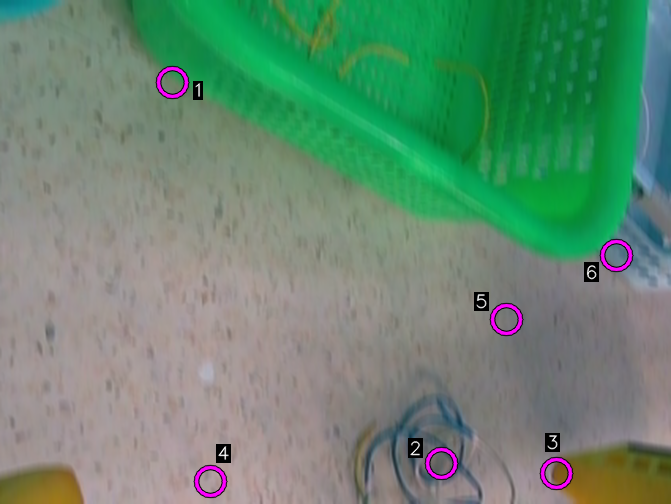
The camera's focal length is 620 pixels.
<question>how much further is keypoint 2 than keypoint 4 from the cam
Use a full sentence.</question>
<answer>The depth offset of keypoint 2 relative to keypoint 4 is 7.6 centimeters.</answer>
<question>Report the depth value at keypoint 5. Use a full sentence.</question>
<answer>Looking through the camera, keypoint 5 is about 38.0 centimeters away.</answer>
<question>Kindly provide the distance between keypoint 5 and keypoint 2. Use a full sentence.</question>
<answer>The straight-line distance between keypoint 5 and keypoint 2 is 10.2 centimeters.</answer>
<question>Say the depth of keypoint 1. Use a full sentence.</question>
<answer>In this image, the depth of keypoint 1 is roughly 27.3 centimeters.</answer>
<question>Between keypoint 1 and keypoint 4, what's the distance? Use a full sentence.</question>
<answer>The distance from keypoint 1 to keypoint 4 is 17.0 centimeters.</answer>
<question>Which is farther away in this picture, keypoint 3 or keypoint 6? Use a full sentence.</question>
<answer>Looking at keypoint 3 and keypoint 6, the one further back is keypoint 6.</answer>
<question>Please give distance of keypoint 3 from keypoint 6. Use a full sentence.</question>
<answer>The distance from keypoint 3 to keypoint 6 is 20.5 centimeters.</answer>
